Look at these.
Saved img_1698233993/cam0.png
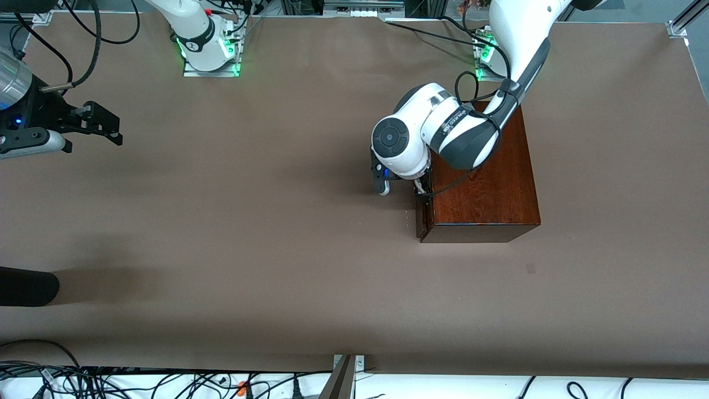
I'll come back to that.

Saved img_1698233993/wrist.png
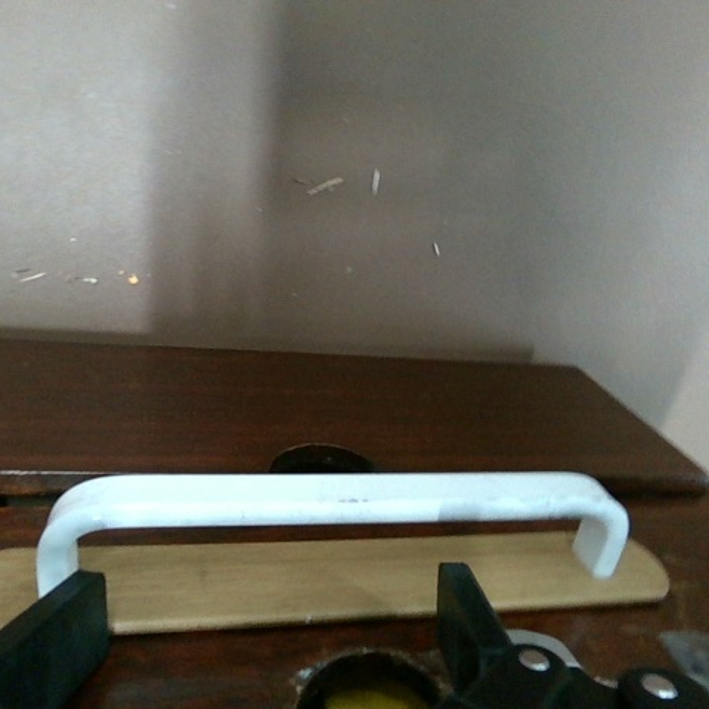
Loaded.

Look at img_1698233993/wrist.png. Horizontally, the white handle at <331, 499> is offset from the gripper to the right.
